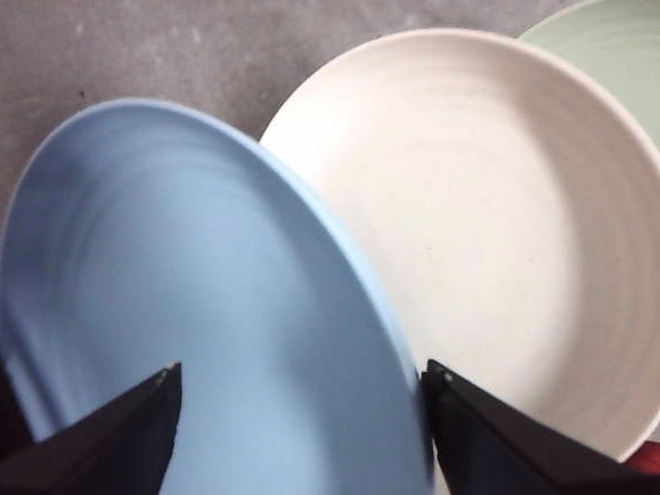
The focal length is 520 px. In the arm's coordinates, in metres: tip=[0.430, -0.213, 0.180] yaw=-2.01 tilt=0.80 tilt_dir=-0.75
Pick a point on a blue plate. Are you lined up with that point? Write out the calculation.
Blue plate: at (217, 343)
Going straight down, the gripper lands at: (257, 409)
Offset right in the picture ≈ -0.016 m
Offset up in the picture ≈ 0.024 m
Picture right, in the arm's axes = (cos(yaw), sin(yaw)) = (cos(-2.01), sin(-2.01)) = (-0.425, -0.905)
Picture up, in the arm's axes = (-sin(yaw), cos(yaw)) = (0.905, -0.425)
Move = offset right × picture right + offset up × picture up = -0.016 × (-0.425, -0.905) + 0.024 × (0.905, -0.425) = (0.029, 0.004) m
Target = tip + move = (0.430, -0.213) + (0.029, 0.004) = (0.459, -0.209) m
Length of the move = √(0.029² + 0.004²) = 0.029 m
Lined up (within 0.02 m)? 0.029 ≥ 0.02, so no
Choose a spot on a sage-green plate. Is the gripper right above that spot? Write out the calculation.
Sage-green plate: at (603, 51)
Going straight down, the gripper lands at: (257, 409)
Offset right in the picture ≈ 0.190 m
Offset up in the picture ≈ 0.203 m
Picture right, in the arm's axes = (cos(yaw), sin(yaw)) = (cos(-2.01), sin(-2.01)) = (-0.425, -0.905)
Picture up, in the arm's axes = (-sin(yaw), cos(yaw)) = (0.905, -0.425)
Move = offset right × picture right + offset up × picture up = 0.190 × (-0.425, -0.905) + 0.203 × (0.905, -0.425) = (0.103, -0.258) m
Target = tip + move = (0.430, -0.213) + (0.103, -0.258) = (0.533, -0.471) m
Length of the move = √(0.103² + (-0.258)²) = 0.278 m
Lined up (within 0.02 m)? 0.278 ≥ 0.02, so no
